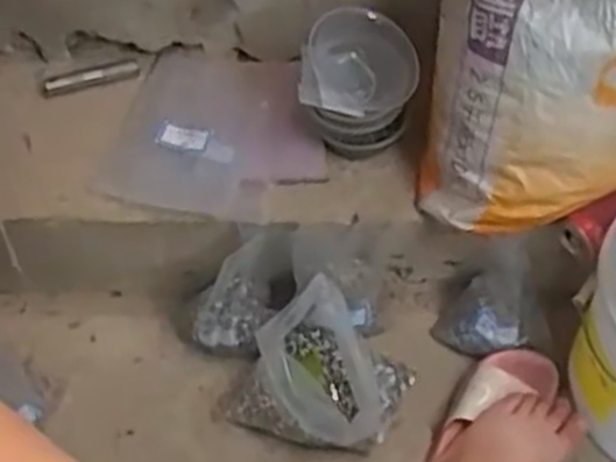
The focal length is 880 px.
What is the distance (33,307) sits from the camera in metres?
1.146

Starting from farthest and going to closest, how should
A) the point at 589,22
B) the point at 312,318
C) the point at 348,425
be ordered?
1. the point at 312,318
2. the point at 348,425
3. the point at 589,22

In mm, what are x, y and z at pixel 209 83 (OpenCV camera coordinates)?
(-128, -192, 1134)

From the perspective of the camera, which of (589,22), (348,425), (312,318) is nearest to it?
(589,22)

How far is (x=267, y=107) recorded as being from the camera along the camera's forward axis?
108.3 cm

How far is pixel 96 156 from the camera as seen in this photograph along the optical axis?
106.5 centimetres

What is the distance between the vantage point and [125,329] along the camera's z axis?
43.57 inches

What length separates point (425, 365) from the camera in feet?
3.607

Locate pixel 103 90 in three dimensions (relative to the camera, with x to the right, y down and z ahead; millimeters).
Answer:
(-266, -183, 1138)

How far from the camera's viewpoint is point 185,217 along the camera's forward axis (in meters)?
1.021

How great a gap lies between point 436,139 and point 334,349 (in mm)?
274

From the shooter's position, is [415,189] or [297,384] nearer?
[297,384]

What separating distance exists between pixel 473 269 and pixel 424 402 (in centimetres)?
17.2

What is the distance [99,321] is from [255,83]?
0.363m

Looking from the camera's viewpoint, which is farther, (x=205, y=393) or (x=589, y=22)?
(x=205, y=393)

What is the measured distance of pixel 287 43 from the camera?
3.768 ft

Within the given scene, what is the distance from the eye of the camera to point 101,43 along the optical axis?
1.149 m

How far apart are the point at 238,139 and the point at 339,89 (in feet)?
0.461

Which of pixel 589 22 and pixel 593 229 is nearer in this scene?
pixel 589 22

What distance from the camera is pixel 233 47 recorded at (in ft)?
3.816

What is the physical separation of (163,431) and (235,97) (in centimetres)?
42.9

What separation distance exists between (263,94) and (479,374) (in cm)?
43.4

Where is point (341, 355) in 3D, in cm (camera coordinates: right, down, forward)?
(4.0, 14.6, 103.8)
